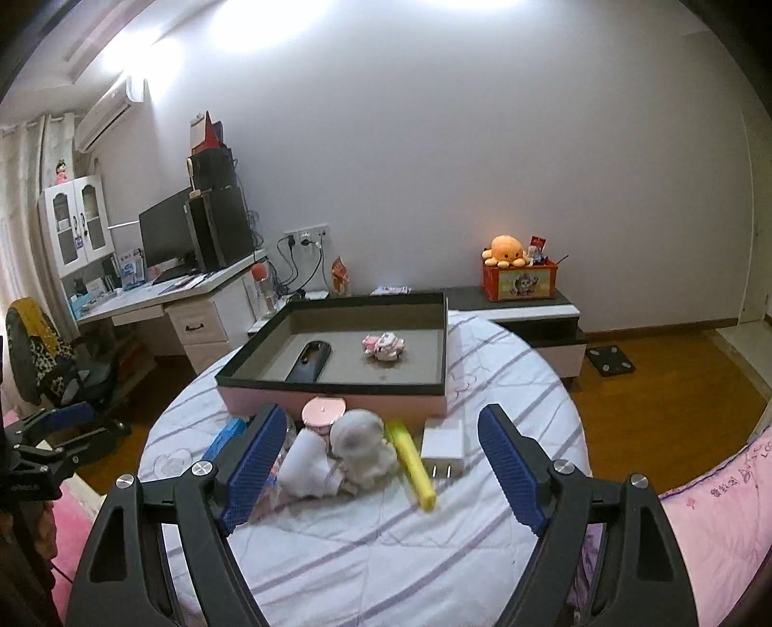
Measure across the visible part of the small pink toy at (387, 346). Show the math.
Physical size ≈ 5.8 cm
Edge pixels: (362, 346), (404, 346)
Size in the image = 404 - 362 = 42 px
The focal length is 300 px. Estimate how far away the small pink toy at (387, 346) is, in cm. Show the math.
Depth = focal length * physical size / size in the image = 300 * 5.8 / 42 = 41.4 cm
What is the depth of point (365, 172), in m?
1.24
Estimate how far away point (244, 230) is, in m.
1.32
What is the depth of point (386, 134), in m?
1.14
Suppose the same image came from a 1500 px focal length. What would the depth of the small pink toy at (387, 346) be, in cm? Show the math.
Depth = focal length * physical size / size in the image = 1500 * 5.8 / 42 = 207.1 cm
